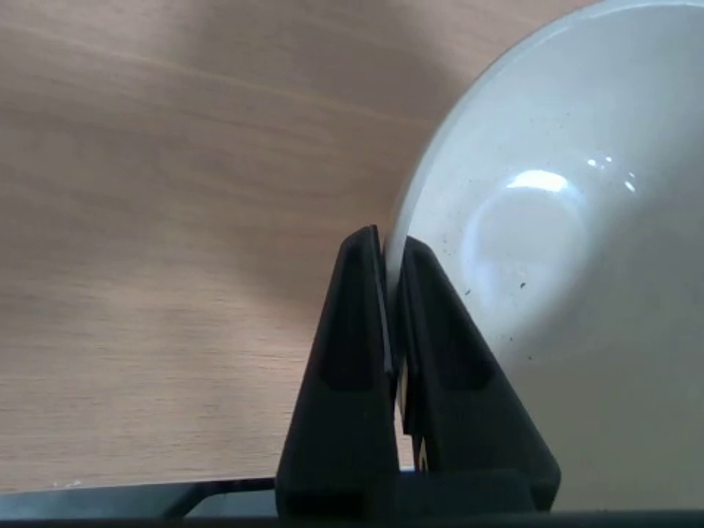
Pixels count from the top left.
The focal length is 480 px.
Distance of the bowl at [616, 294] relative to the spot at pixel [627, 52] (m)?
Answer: 0.089
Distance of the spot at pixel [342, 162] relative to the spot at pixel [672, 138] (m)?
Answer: 0.109
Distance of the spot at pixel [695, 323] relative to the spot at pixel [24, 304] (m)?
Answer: 0.212
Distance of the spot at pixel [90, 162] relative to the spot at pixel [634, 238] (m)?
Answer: 0.186
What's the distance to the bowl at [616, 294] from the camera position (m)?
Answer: 0.177
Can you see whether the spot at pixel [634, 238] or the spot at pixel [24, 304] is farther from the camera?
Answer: spot at pixel [634, 238]
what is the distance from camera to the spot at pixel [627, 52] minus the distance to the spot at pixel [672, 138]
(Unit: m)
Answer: -0.026
